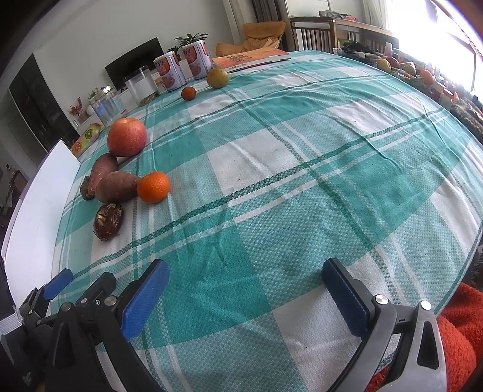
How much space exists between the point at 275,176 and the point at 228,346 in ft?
0.45

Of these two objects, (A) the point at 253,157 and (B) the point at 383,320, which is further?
(A) the point at 253,157

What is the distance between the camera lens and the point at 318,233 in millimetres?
121

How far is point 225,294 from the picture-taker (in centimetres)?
11.3

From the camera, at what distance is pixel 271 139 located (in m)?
0.19

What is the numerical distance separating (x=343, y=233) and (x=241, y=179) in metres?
0.10

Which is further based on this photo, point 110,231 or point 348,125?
point 348,125

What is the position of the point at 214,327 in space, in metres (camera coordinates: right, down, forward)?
(-0.019, 0.077, 0.100)

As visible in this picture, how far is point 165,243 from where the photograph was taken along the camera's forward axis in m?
0.14

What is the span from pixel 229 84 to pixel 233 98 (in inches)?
3.49

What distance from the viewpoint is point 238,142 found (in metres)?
0.20

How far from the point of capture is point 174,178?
19.1 cm

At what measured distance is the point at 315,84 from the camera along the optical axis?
0.853 ft

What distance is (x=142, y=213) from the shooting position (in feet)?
0.56

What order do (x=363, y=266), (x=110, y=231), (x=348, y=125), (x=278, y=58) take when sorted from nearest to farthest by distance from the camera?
(x=363, y=266) < (x=110, y=231) < (x=348, y=125) < (x=278, y=58)

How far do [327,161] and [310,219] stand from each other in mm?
66

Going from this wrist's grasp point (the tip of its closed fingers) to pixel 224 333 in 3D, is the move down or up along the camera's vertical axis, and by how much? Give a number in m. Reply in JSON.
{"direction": "down", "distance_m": 0.043}

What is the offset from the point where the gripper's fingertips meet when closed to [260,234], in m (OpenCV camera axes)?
(0.011, -0.017, 0.002)

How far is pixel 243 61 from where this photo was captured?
0.39 m

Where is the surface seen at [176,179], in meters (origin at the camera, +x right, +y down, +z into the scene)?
(-0.072, -0.030, 0.188)

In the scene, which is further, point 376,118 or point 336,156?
point 376,118

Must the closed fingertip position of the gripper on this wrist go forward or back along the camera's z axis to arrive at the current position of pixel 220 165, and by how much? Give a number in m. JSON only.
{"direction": "forward", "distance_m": 0.054}

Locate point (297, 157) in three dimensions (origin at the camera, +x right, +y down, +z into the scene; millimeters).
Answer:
(51, -48, 168)

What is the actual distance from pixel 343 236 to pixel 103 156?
1.047 ft

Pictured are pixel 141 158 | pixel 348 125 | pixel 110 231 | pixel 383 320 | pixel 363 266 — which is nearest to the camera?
pixel 383 320

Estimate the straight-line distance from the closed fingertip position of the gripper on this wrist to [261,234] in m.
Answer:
0.02

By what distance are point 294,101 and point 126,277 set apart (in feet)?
0.98
